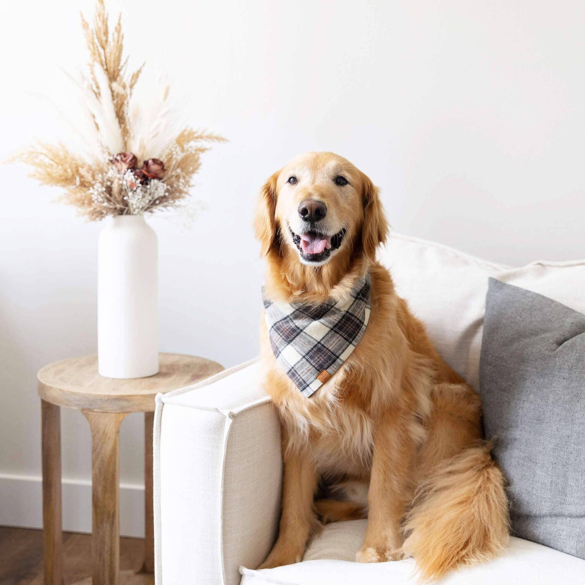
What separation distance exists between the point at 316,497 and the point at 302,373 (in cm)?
43

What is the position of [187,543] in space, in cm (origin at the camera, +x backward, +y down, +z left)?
(-123, 52, 22)

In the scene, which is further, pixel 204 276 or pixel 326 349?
pixel 204 276

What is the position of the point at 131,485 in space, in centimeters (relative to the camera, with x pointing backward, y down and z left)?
(-238, 77, 64)

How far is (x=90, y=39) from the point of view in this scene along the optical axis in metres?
1.71

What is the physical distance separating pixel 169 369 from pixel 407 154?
1121 mm

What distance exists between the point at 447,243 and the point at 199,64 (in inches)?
44.1

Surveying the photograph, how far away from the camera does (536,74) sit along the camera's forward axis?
2.03 m

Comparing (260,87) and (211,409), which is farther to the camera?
(260,87)

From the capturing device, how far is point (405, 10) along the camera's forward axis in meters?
2.07

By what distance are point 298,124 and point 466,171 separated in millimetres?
630

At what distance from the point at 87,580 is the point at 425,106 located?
6.66 ft

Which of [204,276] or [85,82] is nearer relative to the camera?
[85,82]

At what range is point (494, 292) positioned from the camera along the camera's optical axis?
61.3 inches

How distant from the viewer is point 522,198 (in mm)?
2102

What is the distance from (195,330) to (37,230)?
28.5 inches

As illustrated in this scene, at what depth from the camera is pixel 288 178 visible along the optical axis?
1.46m

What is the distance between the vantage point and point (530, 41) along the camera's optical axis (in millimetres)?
2018

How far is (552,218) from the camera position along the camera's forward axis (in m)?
2.09

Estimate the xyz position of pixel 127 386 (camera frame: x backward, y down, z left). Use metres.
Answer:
(-1.70, 0.27, 0.47)

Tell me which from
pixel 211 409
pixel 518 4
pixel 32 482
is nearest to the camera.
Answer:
pixel 211 409

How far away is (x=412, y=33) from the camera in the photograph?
6.81 feet

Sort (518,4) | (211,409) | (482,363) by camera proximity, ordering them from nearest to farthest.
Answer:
(211,409) < (482,363) < (518,4)
